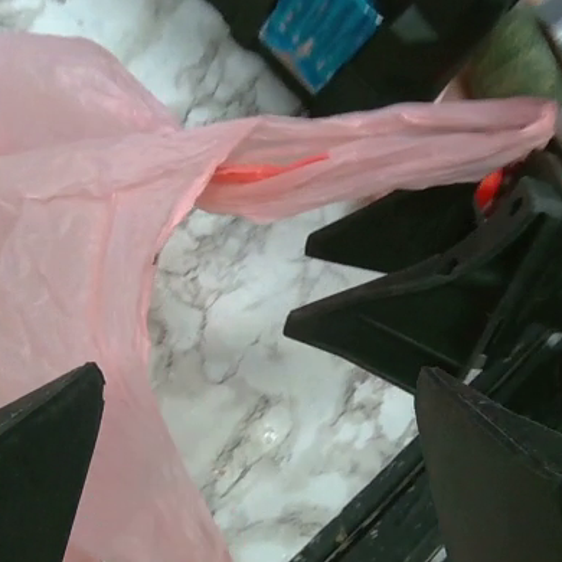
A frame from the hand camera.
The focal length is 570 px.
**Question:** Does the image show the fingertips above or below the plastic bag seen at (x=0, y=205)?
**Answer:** Below.

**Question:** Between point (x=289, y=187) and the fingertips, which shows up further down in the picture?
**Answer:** The fingertips.

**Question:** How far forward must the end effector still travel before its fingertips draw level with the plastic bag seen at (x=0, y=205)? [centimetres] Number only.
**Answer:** 11.6

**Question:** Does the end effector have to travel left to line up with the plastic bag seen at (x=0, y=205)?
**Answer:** Yes.

